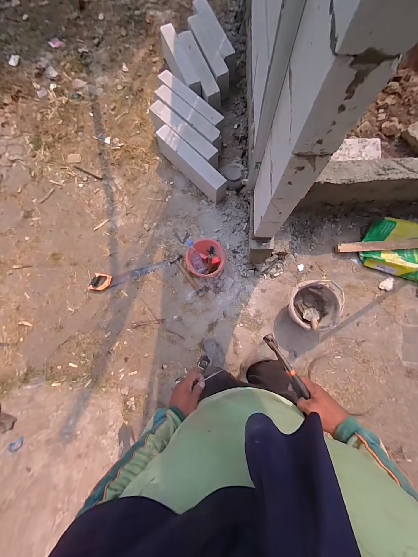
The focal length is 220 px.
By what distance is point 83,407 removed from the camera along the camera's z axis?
50.24 inches

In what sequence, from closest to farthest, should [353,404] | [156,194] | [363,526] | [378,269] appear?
[363,526] < [353,404] < [378,269] < [156,194]

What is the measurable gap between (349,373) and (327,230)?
0.897 meters

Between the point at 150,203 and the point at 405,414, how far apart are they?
81.05 inches

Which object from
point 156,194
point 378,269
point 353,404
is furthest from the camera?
point 156,194

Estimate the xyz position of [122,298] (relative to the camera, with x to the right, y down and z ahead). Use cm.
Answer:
(-57.4, 13.3, 144.0)

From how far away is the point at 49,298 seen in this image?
1.452 metres

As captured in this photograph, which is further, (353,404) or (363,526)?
(353,404)

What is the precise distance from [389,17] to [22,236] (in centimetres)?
204.8

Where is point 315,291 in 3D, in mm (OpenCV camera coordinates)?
(630, 78, 1280)

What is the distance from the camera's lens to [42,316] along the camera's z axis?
1405 millimetres

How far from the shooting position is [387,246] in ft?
4.452

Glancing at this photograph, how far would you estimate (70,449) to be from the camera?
1188mm

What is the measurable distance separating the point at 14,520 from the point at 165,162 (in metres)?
2.187

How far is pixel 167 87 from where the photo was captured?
150.6 cm

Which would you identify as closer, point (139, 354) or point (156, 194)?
point (139, 354)

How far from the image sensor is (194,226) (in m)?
1.521

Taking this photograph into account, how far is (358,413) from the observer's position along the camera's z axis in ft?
4.030

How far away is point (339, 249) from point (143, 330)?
1.352 m

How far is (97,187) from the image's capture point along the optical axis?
5.332 ft

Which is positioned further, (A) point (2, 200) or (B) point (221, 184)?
(A) point (2, 200)

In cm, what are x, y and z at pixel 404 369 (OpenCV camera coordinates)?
(113.9, 52.9, 126.2)

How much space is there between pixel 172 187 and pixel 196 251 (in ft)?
1.852
